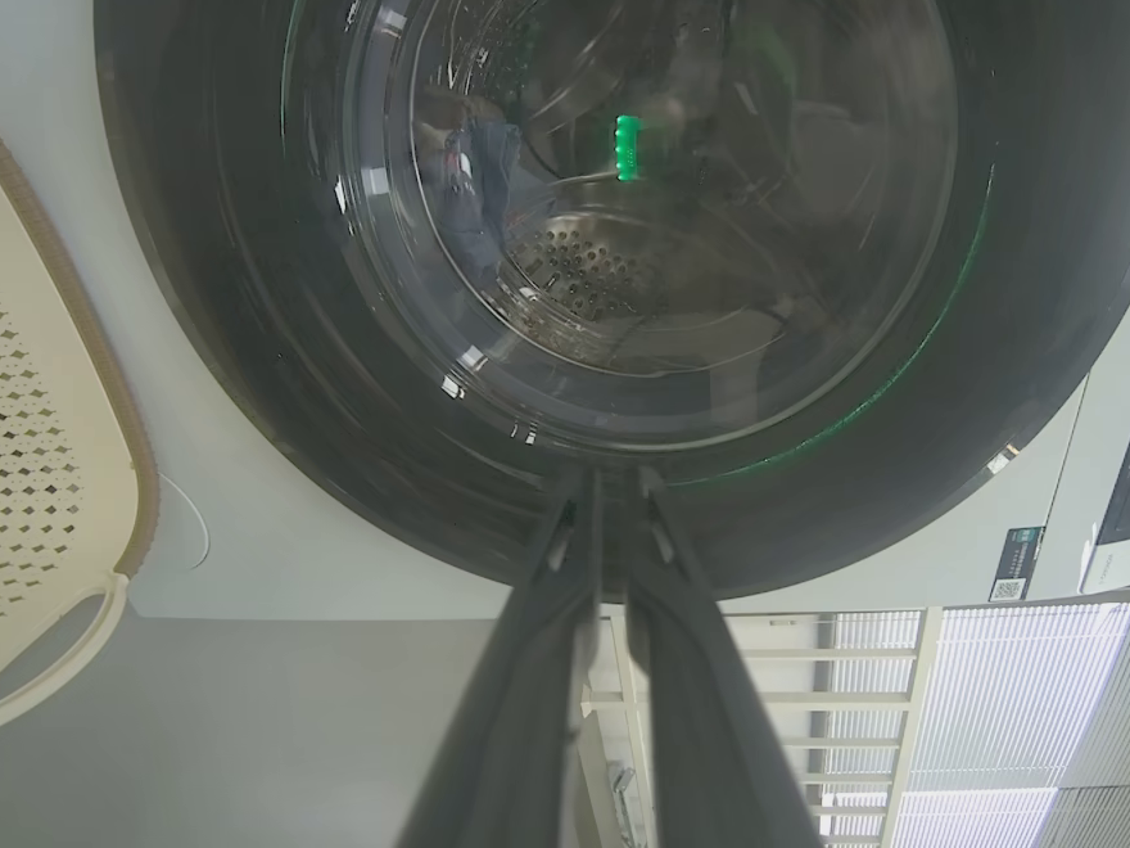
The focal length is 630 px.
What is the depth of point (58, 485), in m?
0.381
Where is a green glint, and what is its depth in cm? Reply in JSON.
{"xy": [624, 120], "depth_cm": 35.5}
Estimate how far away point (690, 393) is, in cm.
40.3
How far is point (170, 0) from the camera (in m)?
0.283
